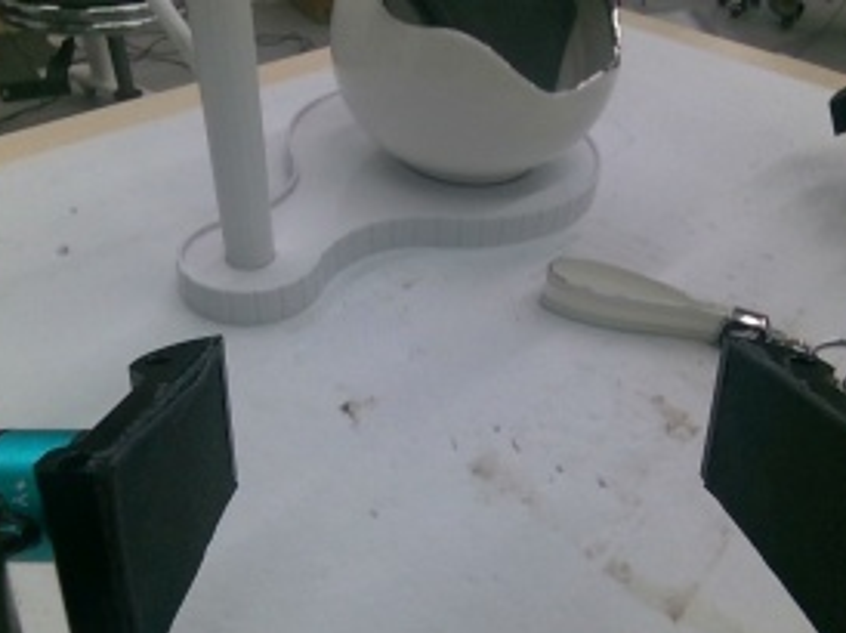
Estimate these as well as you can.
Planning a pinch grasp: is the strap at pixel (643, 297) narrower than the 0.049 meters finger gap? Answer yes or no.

Yes.

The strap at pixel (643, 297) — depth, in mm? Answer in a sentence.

The strap at pixel (643, 297) has a depth from the camera of 269 millimeters.

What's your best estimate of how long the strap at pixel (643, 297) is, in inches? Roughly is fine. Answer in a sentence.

The true length of the strap at pixel (643, 297), not its pixel size, is 3 inches.

